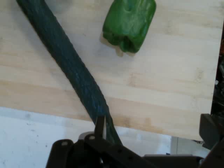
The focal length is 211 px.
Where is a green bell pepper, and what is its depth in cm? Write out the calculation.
Pixel: (130, 22)
Edge pixels: (107, 14), (148, 29)
Apparent span = √((148 − 107)² + (29 − 14)²) = 44 px
Actual span ≈ 6.5 cm
Distance = focal length × actual span / apparent span = 211 × 6.5 / 44 = 31.2 cm
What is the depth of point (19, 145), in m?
0.374
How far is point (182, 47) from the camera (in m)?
0.370
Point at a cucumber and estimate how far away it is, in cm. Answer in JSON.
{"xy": [70, 67], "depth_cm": 33.9}
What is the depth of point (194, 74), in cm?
36.7
